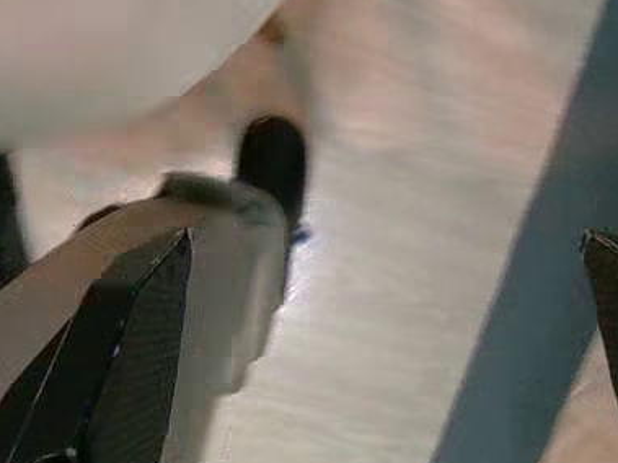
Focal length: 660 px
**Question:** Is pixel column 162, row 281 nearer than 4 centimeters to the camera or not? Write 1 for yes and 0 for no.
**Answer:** 0

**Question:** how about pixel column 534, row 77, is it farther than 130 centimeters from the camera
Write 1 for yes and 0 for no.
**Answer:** 0

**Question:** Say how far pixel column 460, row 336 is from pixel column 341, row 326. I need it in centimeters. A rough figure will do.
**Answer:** 12 centimeters

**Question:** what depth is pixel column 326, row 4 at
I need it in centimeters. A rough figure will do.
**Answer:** 60 centimeters

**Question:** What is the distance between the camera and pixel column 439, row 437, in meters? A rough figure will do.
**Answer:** 0.67 meters

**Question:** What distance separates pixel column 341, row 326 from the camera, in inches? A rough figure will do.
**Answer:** 25 inches

